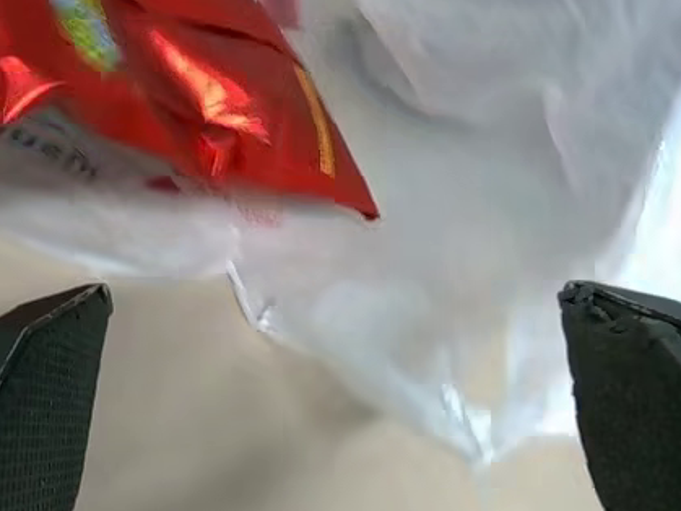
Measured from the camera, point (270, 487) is 179 millimetres away.
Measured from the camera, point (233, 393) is 191 millimetres away.
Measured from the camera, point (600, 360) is 93 millimetres away.
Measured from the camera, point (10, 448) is 63 millimetres away.
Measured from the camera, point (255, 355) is 204 millimetres away.
